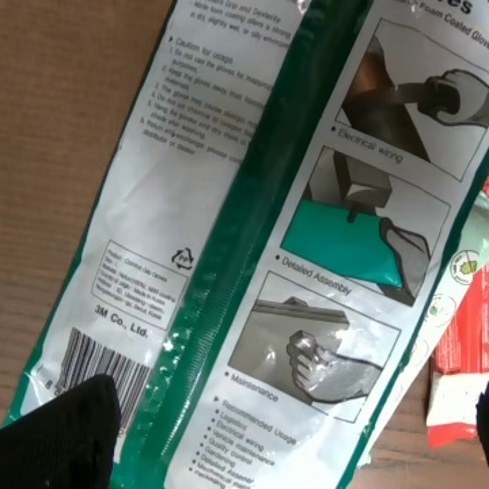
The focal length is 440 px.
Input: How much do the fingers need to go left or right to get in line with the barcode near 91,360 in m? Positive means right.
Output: -0.07
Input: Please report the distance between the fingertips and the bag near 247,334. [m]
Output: 0.06
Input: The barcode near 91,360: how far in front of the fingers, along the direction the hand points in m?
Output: 0.06
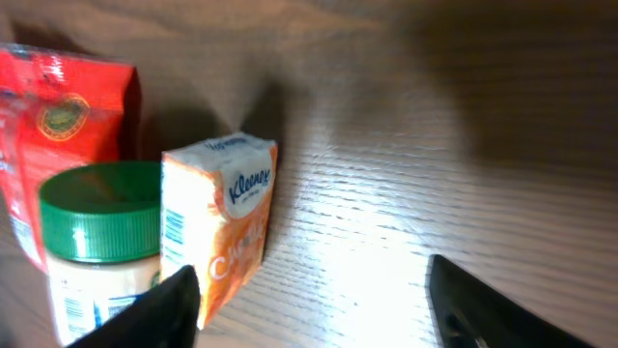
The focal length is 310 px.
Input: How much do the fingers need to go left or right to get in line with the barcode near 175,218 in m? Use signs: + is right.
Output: -0.05
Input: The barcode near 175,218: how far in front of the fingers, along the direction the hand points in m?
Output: 0.03
